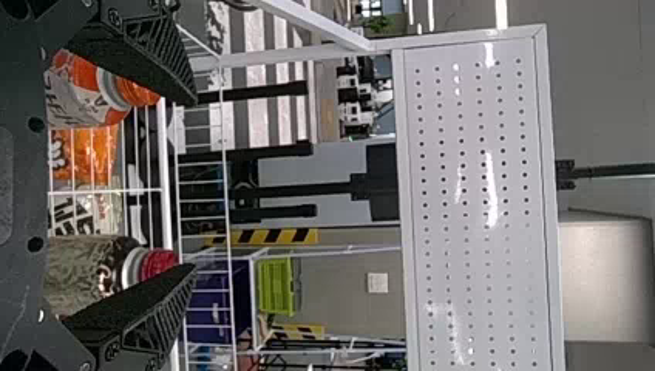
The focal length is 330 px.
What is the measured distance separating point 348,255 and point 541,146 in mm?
1687

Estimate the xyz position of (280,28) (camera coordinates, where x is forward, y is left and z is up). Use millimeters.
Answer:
(3860, 756, 1779)

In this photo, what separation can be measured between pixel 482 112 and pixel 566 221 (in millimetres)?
1837

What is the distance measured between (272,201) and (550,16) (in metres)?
2.326

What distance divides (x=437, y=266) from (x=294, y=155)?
4.255ft

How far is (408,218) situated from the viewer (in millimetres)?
452

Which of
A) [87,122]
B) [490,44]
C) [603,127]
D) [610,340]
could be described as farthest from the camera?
[603,127]

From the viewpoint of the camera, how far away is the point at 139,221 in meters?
1.088

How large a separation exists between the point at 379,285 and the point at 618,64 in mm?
2058

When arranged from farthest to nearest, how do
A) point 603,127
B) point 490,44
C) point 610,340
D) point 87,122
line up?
point 603,127
point 610,340
point 490,44
point 87,122

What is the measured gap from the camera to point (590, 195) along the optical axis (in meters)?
2.136

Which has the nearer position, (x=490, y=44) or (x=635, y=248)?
(x=490, y=44)

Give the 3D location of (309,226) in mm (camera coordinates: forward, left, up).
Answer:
(2150, 228, -305)

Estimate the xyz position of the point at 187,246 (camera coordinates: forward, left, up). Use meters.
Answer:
(2.129, 1.018, -0.433)

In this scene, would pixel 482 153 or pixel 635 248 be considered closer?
pixel 482 153

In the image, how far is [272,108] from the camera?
2.892 m

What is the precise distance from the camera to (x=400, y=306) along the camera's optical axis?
197.4 centimetres

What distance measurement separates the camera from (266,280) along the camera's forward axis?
1816 millimetres

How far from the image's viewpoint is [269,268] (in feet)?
5.967

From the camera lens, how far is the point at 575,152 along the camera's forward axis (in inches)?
83.93

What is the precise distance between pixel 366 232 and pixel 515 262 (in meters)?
1.625

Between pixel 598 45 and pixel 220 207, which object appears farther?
pixel 598 45

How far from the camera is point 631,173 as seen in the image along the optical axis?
121.6 centimetres
